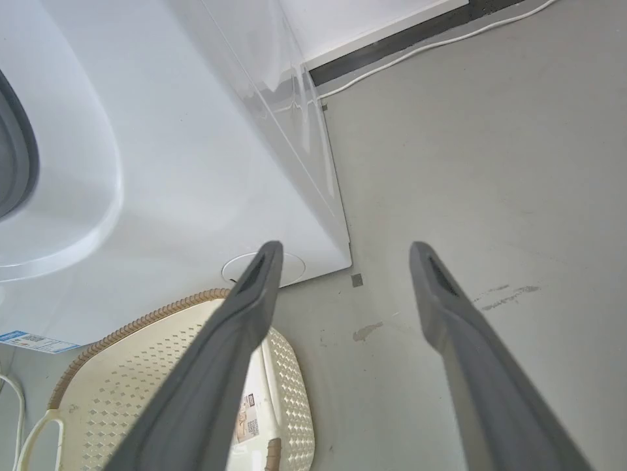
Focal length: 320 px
Input: The spot at pixel (535, 186) and the grey gasket @ (19, 150): which one is nearer to the camera?
A. the spot at pixel (535, 186)
B. the grey gasket @ (19, 150)
Output: B
Input: I need to know: is the spot at pixel (563, 316) nearer the camera than the spot at pixel (507, 408) is?
A. No
B. Yes
Output: A
Input: If I'm looking through this camera, how far away is the spot at pixel (571, 64)?
A. 35.3 centimeters
B. 52.9 centimeters
Output: B
Input: How far off is the spot at pixel (224, 396) from whoever took this picture?
A. 6.5 centimeters
B. 11.1 centimeters
Output: A
Input: Compute the depth of the spot at pixel (139, 52) in camera coordinates.
A. 20.4 centimeters
B. 31.0 centimeters
Output: A
Input: Compute the depth of the spot at pixel (547, 350) in camera coordinates.
A. 35.3 centimeters
B. 21.3 centimeters
Output: A
Input: In three-dimensional space, how far apart are the spot at pixel (507, 408) and the grey gasket @ (19, 150)?
A. 37.5 centimeters
B. 21.8 centimeters
Output: A
Input: Distance, the spot at pixel (224, 396) to the spot at pixel (571, 64)?
A. 19.4 centimeters
B. 38.2 centimeters
C. 75.3 centimeters
Output: C
